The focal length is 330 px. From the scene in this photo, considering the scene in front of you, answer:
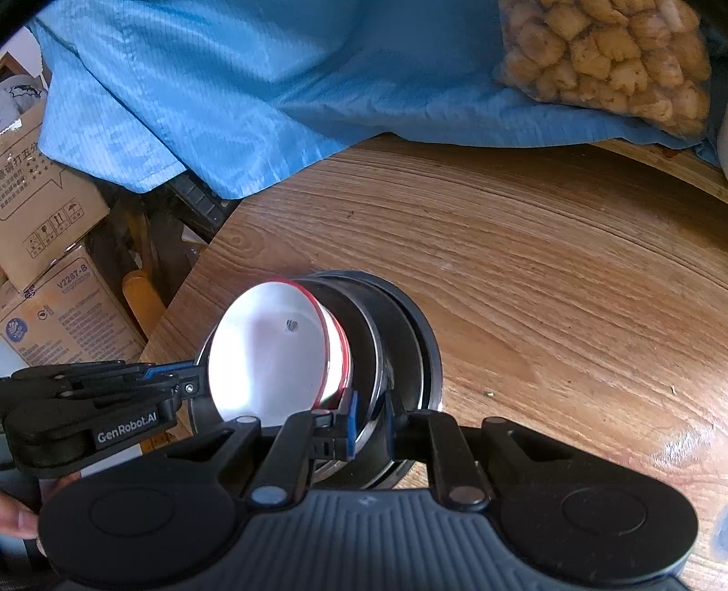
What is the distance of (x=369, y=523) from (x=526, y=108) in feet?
0.855

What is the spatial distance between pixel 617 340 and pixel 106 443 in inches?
11.20

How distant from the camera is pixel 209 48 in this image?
233 mm

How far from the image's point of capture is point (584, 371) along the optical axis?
0.590 feet

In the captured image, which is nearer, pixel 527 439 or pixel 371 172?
pixel 527 439

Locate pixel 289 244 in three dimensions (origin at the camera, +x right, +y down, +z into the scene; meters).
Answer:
(-0.079, -0.067, 0.321)

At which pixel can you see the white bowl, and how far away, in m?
(268, 359), 0.175 m

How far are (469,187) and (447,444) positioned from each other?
249mm

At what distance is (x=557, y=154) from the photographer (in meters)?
0.251

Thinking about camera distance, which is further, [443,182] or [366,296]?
[443,182]

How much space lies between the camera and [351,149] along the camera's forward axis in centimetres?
35.1

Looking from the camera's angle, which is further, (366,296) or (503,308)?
(503,308)

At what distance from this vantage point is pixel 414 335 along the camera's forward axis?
173 millimetres

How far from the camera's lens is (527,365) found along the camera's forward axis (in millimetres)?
196

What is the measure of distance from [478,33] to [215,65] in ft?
0.853

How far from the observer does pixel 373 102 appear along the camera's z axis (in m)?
0.269

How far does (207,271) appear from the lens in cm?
35.5

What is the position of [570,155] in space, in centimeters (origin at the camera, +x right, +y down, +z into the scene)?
(18.3, -14.4, 24.5)
